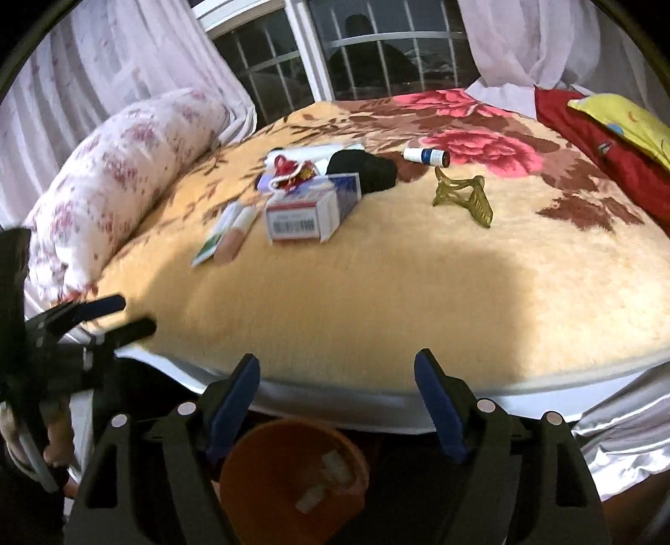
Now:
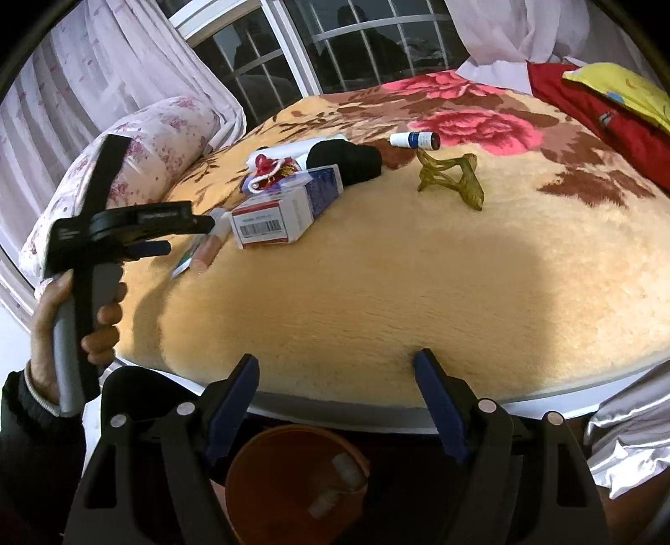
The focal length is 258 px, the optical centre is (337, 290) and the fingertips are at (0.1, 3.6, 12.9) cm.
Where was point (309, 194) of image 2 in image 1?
[338, 199]
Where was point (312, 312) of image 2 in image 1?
[334, 308]
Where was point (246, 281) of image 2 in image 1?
[275, 275]
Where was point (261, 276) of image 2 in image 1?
[290, 271]
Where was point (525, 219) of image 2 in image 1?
[525, 237]
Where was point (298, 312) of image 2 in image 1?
[322, 308]
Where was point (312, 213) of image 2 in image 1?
[339, 217]
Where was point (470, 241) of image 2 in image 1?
[478, 252]
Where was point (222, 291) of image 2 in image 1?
[250, 283]
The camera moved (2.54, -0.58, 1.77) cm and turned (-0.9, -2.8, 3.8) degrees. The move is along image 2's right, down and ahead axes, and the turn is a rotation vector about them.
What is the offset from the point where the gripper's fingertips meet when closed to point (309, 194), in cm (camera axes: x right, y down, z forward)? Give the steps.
In image 1: (338, 199)
Lens distortion: small
Without the rotation = (338, 199) rotated by (0.9, 2.8, -3.8) degrees = (344, 194)
Parallax in x = 344 - 309 = 35 px
Pixels from centre = 344 - 337 = 7 px
Depth = (focal length * move right - pixels from centre * move ahead) / parallax = (258 * 2.54 - 7 * 1.77) / 35 = (655.32 - 12.39) / 35 = 642.93 / 35 = 18.4 cm
Right of the camera ≈ -2.1 cm
Down from the camera ≈ -7.3 cm
Offset = (right, down, depth) - fingertips = (-2.1, -7.3, 18.4) - (0.1, 3.6, 12.9) = (-2.2, -10.9, 5.5) cm
Is that point where the fingertips would close? no
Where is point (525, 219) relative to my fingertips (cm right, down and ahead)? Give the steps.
In image 1: (525, 237)
Lens distortion: too large to triangulate
Depth ≈ 12.3 cm
Right of the camera ≈ 11.5 cm
Down from the camera ≈ -4.4 cm
Offset = (right, down, depth) - fingertips = (11.5, -4.4, 12.3) - (0.1, 3.6, 12.9) = (11.4, -8.0, -0.6) cm
Is that point where the fingertips would close? no
